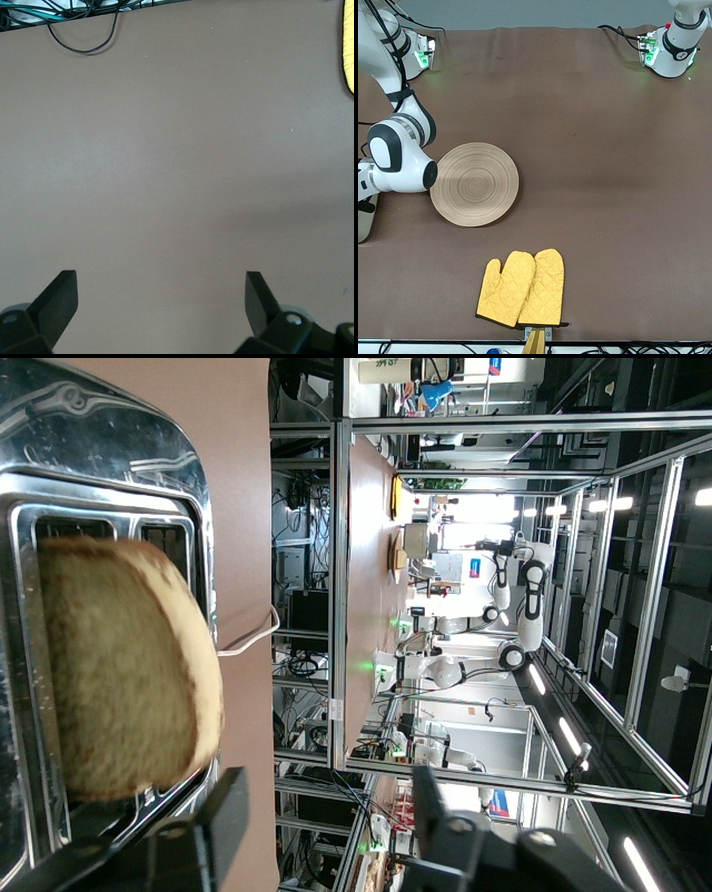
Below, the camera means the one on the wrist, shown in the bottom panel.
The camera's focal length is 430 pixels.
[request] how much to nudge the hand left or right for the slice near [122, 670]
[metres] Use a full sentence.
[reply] Measured sideways from the fingers, the position of the slice near [122, 670] is 0.07 metres to the left.
